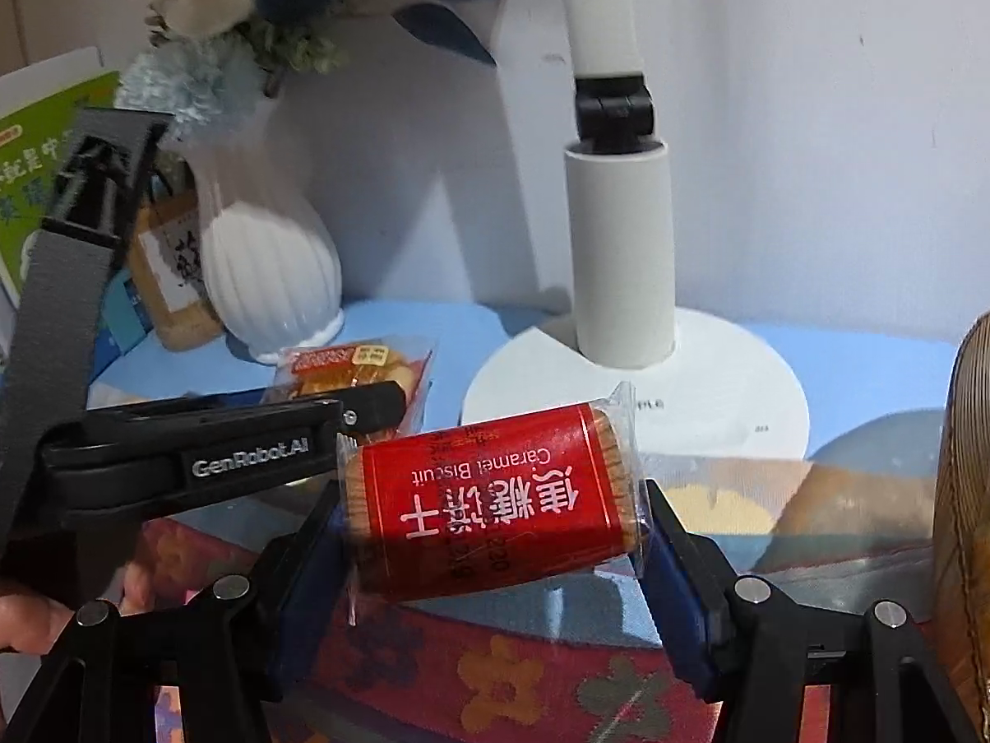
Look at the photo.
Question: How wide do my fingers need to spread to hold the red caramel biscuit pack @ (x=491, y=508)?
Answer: 3.6cm

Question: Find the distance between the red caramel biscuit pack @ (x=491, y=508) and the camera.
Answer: 9.9cm

